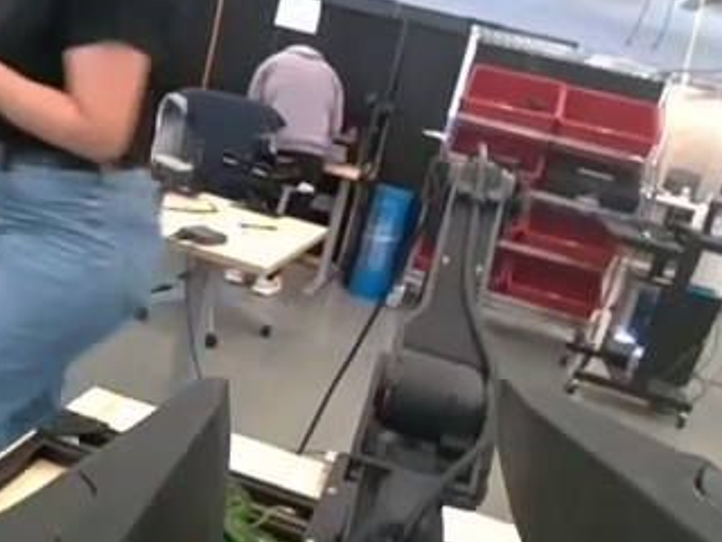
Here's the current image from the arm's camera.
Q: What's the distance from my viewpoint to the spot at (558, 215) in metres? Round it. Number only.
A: 4.4
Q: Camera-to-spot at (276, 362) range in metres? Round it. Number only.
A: 3.4
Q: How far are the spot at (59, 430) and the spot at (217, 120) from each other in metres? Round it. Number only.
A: 2.5
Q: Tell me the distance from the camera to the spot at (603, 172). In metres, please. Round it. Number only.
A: 4.2
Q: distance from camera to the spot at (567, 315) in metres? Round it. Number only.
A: 4.5
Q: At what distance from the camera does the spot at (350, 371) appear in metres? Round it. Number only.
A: 3.5
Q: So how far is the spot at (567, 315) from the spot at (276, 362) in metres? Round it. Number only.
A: 1.9
